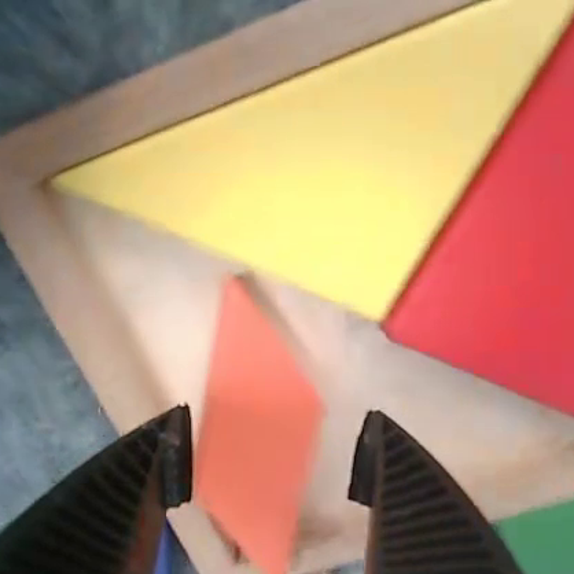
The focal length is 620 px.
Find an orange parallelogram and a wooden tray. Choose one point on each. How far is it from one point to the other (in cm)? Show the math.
Orange parallelogram: pixel (260, 427), depth ≈ 14.4 cm
Wooden tray: pixel (55, 275), depth ≈ 12.9 cm
Difference in the image plane ≈ 5.5 cm
Depth difference = 14.4 - 12.9 = 1.5 cm
Total distance = sqrt(difference in the image plane^2 + depth difference^2) = sqrt(5.5^2 + 1.5^2) = 5.7 cm
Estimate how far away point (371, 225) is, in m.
0.121
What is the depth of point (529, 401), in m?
0.147
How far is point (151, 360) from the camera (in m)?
0.141
